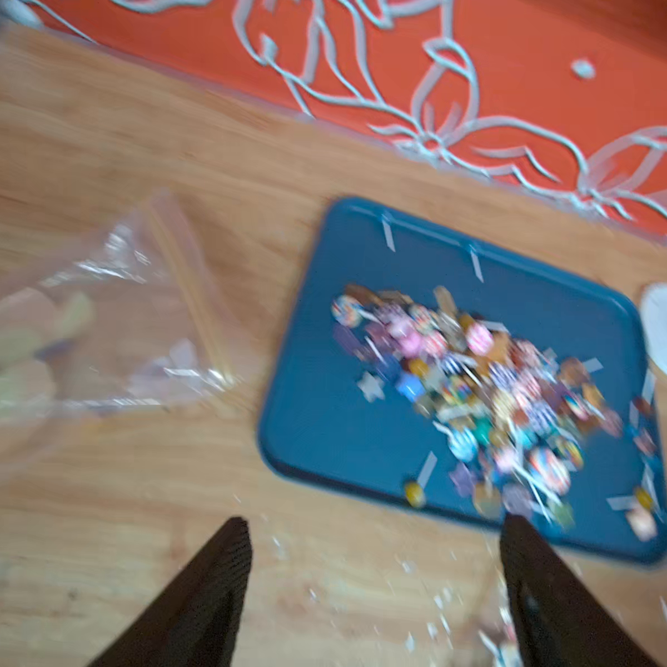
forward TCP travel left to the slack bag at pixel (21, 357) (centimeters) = 17
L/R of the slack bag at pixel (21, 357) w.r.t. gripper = left
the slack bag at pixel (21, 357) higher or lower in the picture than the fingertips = higher
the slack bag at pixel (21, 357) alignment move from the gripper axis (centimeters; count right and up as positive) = (-26, -6)
